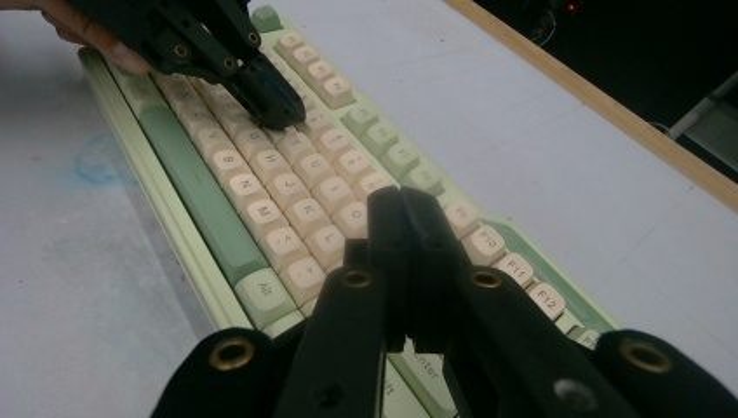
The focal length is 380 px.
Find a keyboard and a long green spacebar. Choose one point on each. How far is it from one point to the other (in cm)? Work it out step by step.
Keyboard: at (256, 192), depth ≈ 18.5 cm
Long green spacebar: at (232, 244), depth ≈ 16.7 cm
Offset across the image ≈ 2.4 cm
Depth offset = 18.5 - 16.7 = 1.8 cm
Total distance = √(offset across the image² + depth offset²) = √(2.4² + 1.8²) = 3.0 cm
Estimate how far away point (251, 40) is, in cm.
19.3
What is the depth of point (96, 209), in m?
0.19
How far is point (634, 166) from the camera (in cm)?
32.9
